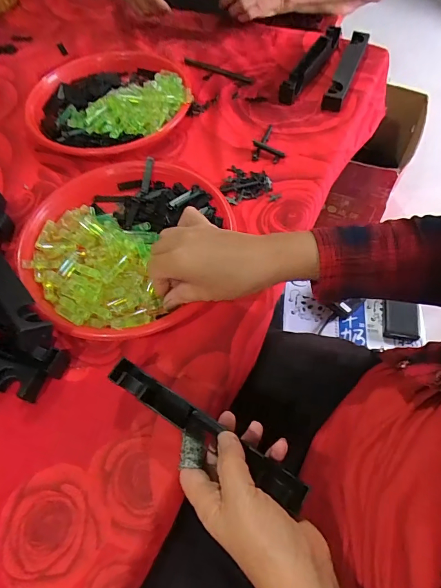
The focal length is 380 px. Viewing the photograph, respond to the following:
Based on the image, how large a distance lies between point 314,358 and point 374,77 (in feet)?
1.635

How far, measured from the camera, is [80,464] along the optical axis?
354 millimetres

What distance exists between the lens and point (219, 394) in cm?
38.4

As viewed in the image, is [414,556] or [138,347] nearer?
[414,556]

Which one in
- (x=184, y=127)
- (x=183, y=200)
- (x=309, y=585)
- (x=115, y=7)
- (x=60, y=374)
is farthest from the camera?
(x=115, y=7)

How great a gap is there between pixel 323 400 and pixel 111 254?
0.298 m

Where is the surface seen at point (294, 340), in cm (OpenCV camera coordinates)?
(9.7, 6.2, 50.0)

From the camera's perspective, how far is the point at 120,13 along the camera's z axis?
29.70 inches

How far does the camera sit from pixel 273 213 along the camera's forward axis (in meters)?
0.492

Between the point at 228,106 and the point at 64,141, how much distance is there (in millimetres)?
255

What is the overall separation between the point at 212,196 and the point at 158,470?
1.037ft

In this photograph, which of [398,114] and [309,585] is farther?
[398,114]

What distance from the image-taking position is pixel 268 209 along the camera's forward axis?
0.496 metres

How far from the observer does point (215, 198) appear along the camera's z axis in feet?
1.566

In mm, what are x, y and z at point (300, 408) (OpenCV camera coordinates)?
(89, 127, 423)

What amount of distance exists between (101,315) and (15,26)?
28.56 inches

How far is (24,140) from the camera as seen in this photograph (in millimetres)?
581

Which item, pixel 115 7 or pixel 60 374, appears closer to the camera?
pixel 60 374

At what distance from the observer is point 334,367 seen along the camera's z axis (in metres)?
0.457

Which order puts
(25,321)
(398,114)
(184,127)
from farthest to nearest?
(398,114)
(184,127)
(25,321)

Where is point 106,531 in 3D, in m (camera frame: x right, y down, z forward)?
(-0.098, 0.204, 0.327)

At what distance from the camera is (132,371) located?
0.365m

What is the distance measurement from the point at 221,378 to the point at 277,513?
148mm
